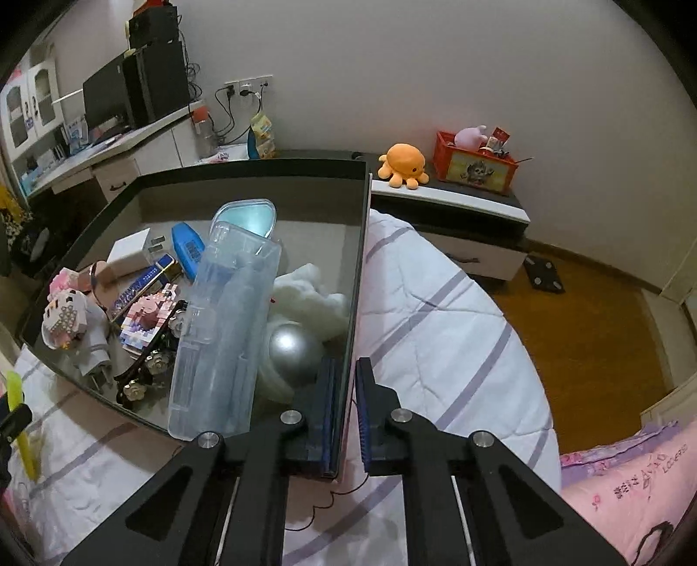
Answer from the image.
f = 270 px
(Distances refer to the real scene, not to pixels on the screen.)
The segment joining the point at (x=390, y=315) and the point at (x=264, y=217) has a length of 11.6 centimeters.
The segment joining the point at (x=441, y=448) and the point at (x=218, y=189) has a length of 28.1 centimeters.
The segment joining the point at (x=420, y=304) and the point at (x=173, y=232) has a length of 22.7 centimeters.
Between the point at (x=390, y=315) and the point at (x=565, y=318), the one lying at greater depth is the point at (x=565, y=318).
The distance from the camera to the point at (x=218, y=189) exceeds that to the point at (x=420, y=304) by 5.3 centimeters.
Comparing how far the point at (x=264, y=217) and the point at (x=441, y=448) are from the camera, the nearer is the point at (x=441, y=448).
